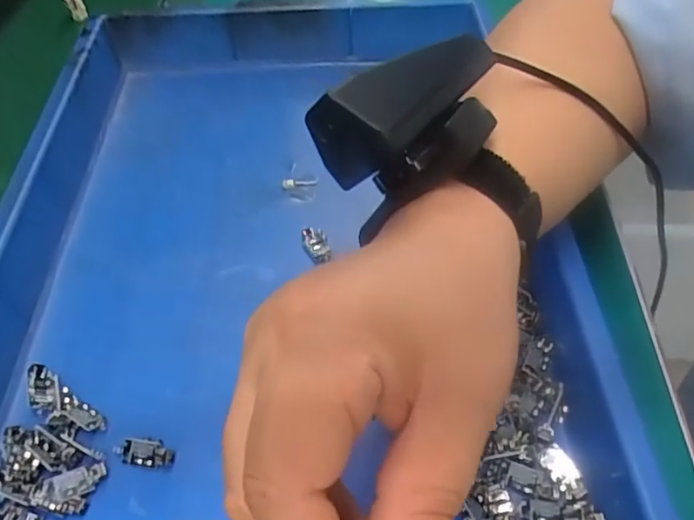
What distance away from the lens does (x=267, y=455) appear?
0.130 m

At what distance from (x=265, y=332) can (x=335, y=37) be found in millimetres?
344

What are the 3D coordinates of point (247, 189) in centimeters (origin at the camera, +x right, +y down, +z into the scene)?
(-6.4, -4.5, 38.2)

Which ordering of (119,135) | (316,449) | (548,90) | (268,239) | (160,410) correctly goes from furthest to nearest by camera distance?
(119,135) > (268,239) > (160,410) > (548,90) > (316,449)

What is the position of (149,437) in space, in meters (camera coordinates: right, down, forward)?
(-0.089, 0.080, 0.269)

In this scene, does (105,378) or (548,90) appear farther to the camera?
(105,378)

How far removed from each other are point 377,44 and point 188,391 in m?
0.295

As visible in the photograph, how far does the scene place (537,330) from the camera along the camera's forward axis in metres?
0.283

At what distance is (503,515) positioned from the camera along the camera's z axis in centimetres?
23.7

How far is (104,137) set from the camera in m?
0.410

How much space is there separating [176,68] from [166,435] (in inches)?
11.65

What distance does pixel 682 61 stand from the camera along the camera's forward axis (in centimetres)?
24.7

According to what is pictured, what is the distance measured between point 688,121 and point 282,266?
21.3 cm

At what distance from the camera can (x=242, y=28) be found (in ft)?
1.423

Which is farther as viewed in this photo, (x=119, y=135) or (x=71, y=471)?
(x=119, y=135)

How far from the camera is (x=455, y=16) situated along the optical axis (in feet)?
1.444

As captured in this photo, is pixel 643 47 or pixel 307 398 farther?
pixel 643 47

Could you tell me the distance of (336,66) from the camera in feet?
1.500

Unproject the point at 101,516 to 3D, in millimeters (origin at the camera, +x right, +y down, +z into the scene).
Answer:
(-104, 108, 252)

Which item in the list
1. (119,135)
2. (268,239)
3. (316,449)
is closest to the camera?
(316,449)

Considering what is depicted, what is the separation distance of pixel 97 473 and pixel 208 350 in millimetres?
74

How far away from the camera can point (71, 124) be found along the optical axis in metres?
0.379

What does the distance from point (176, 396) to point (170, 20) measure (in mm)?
285
